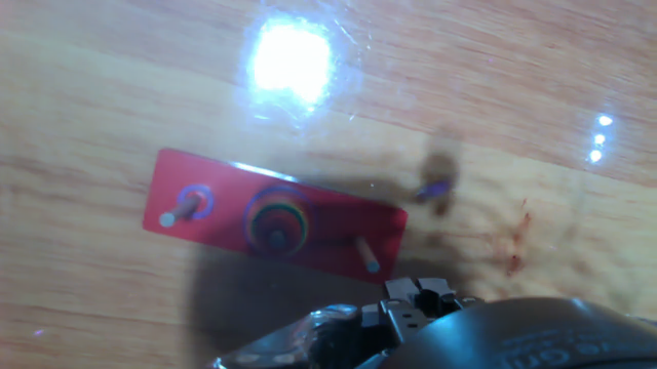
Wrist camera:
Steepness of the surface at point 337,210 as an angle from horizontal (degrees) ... 1 degree
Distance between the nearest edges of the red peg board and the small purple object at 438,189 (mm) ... 15 mm
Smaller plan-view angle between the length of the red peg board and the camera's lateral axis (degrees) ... 15 degrees
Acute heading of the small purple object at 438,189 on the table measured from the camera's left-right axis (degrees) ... 14 degrees
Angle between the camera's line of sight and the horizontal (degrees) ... 81 degrees
